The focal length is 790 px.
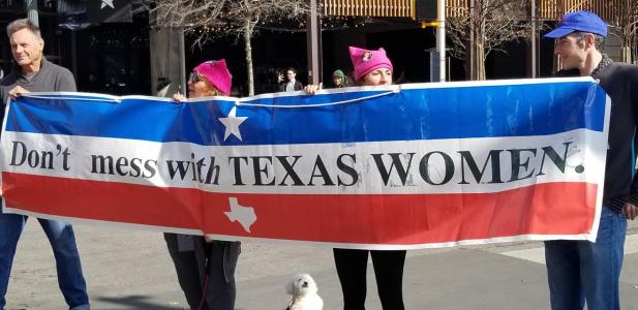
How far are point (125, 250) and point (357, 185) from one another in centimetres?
478

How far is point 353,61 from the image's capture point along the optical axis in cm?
434

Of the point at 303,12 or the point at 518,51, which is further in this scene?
the point at 518,51

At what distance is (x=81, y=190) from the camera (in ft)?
15.7

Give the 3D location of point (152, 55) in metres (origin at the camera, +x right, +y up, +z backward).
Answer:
(-4.91, 2.94, -23.36)

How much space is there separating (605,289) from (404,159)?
116cm

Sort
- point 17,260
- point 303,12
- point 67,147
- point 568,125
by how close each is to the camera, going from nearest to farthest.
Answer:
1. point 568,125
2. point 67,147
3. point 17,260
4. point 303,12

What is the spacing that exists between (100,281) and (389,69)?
3.83 metres

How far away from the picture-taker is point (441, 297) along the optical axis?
20.4ft

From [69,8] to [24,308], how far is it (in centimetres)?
1565

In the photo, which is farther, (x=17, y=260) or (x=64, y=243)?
(x=17, y=260)

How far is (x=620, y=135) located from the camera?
12.4ft

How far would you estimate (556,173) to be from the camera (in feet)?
12.4

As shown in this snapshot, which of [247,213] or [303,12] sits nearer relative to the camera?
[247,213]

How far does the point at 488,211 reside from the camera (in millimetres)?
3879

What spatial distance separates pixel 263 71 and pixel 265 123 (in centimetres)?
2700

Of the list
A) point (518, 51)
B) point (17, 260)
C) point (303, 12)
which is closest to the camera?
point (17, 260)

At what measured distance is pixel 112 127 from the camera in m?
4.66

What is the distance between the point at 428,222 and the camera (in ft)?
13.0

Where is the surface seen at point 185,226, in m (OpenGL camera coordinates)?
(-0.74, -0.40, -4.43)

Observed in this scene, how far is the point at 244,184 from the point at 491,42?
848 inches

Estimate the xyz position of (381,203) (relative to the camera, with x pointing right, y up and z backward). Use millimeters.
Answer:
(311, -241, -3973)

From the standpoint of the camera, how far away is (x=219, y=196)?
4.32 metres
